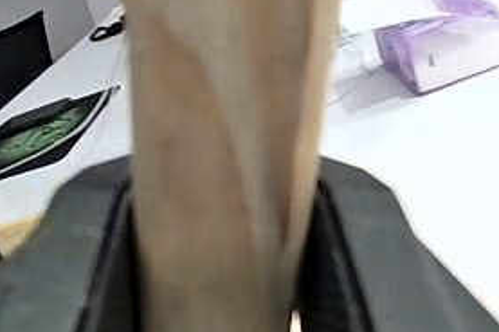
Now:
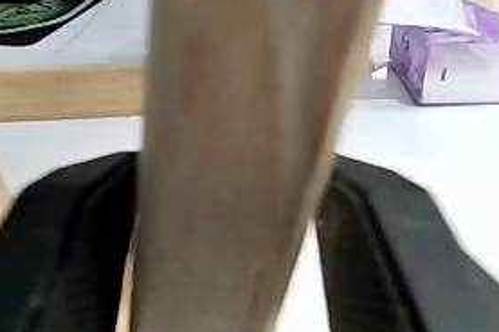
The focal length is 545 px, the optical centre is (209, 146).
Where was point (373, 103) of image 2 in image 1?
[371, 110]
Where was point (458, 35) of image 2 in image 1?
[431, 21]
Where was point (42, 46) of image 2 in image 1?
[71, 156]
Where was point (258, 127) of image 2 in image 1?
moved
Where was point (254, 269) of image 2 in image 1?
moved
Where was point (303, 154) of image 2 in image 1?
moved
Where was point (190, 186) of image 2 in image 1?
moved
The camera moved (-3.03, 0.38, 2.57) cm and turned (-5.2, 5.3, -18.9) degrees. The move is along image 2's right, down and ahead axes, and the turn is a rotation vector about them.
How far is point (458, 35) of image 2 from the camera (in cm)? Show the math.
Match in image 1: (431, 21)
Lens distortion: small
Corrected for the turn = (431, 21) rotated by (5.2, -5.3, 18.9) degrees = (414, 44)
Parallax in x = 414 - 458 = -44 px
Pixels from centre = 414 - 209 = 205 px
Depth = (focal length · move right - pixels from centre · move ahead) / parallax = (545 · (-3.03) - 205 · 2.57) / (-44) = (-1651.35 - 526.85) / (-44) = -2178.2 / (-44) = 49.5 cm
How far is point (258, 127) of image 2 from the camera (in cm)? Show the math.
Match in image 1: it moved, so can't triangulate
Estimated depth ≈ 6.6 cm
